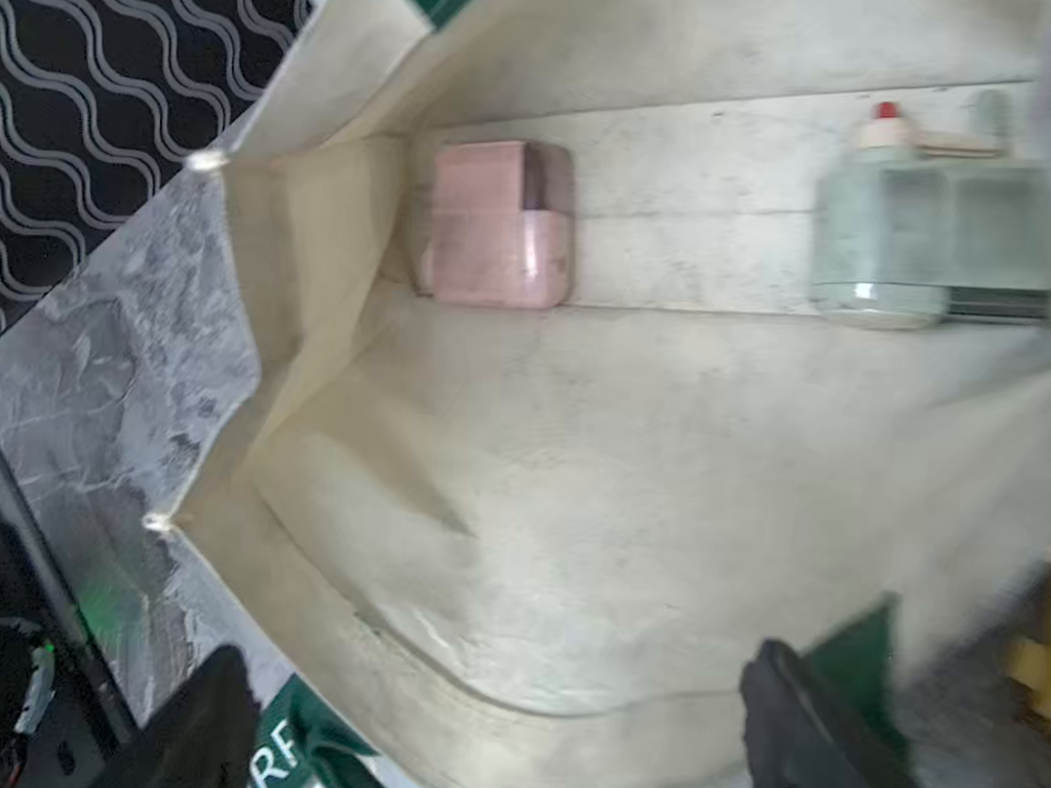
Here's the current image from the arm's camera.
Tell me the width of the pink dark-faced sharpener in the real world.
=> Probably around 0.073 m.
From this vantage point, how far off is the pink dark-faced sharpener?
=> It's roughly 0.347 m from the lens.
